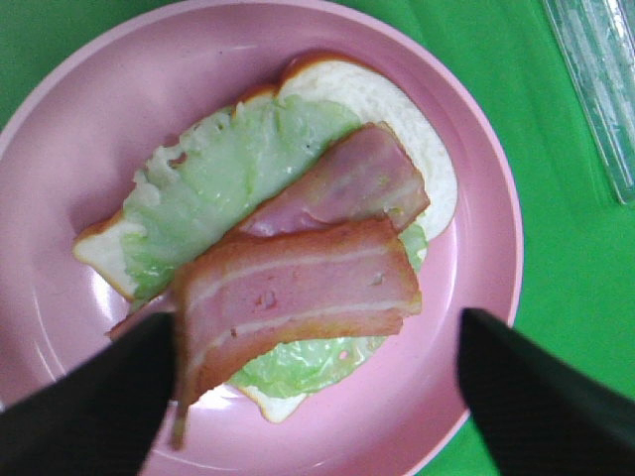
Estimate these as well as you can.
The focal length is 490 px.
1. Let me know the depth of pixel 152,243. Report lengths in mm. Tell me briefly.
From where the picture was taken, pixel 152,243 is about 175 millimetres away.
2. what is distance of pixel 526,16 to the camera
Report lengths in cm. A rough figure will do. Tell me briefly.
Measured from the camera, pixel 526,16 is 23 centimetres away.
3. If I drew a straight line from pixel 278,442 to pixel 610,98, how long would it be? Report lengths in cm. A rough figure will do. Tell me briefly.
Taking depth into account, pixel 278,442 and pixel 610,98 are 22 centimetres apart.
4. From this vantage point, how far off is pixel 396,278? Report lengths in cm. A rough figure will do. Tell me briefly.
Looking through the camera, pixel 396,278 is about 19 centimetres away.
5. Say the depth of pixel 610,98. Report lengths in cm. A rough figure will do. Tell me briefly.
From where the picture was taken, pixel 610,98 is about 23 centimetres away.
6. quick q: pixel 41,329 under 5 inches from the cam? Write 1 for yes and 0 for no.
0
